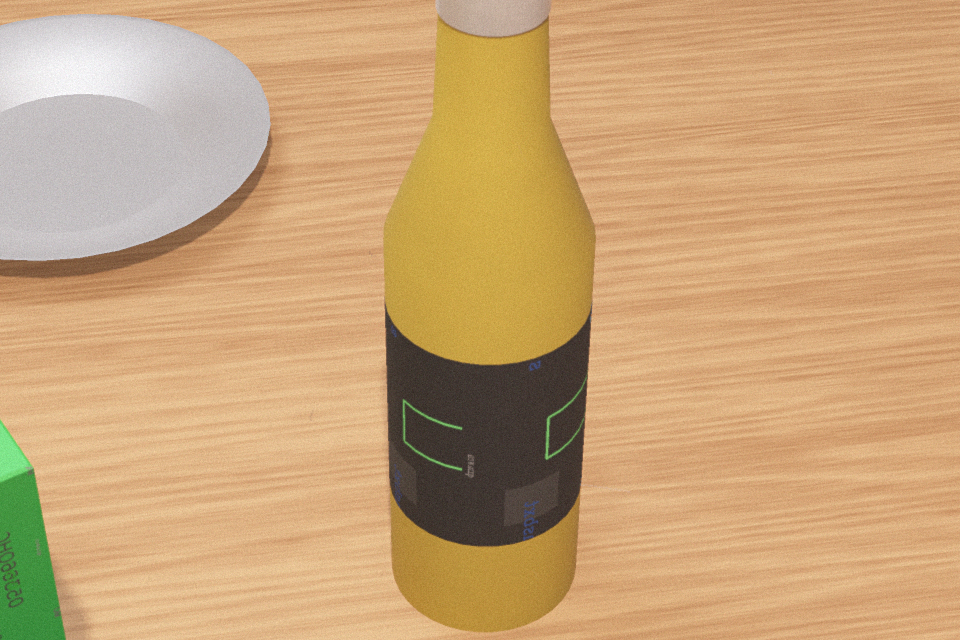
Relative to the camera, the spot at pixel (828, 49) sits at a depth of 904 millimeters.
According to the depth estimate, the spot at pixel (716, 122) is 864 millimeters from the camera.
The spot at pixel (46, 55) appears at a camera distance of 872 millimeters.
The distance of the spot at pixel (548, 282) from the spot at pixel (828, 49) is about 374 millimeters.
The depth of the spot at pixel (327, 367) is 751 millimeters.
